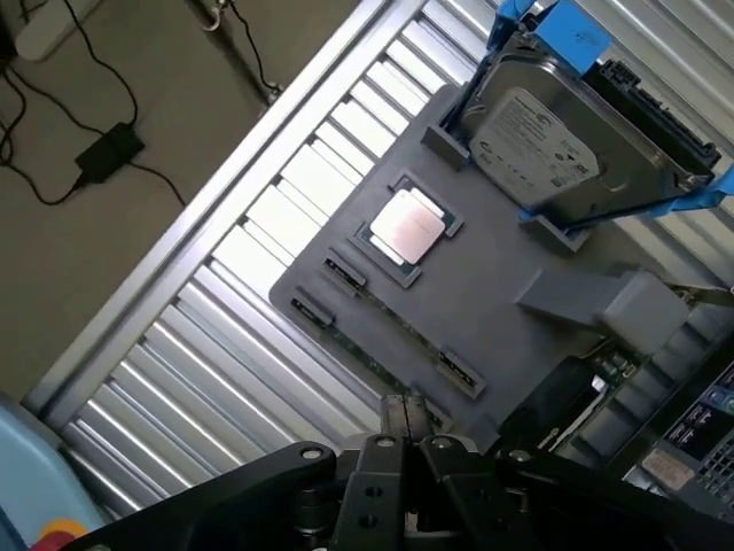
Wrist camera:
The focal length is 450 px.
How far off is the point at (38, 367) from whoever took this picture? Reply in plain English.
The camera is 1.188 meters from the point at (38, 367).
How far off is the point at (161, 53) from whoever took this picture? Reply in plain English.
The camera is 1.147 meters from the point at (161, 53).
How far off is the point at (23, 245) from whoever took this picture? Reply in plain English.
The camera is 1.175 meters from the point at (23, 245).
How far off is the point at (209, 295) from whoever took this picture? Reply in plain English.
The camera is 0.339 meters from the point at (209, 295).
How far off is the point at (432, 371) from whoever took this picture? Reply in plain English.
The camera is 0.332 meters from the point at (432, 371).
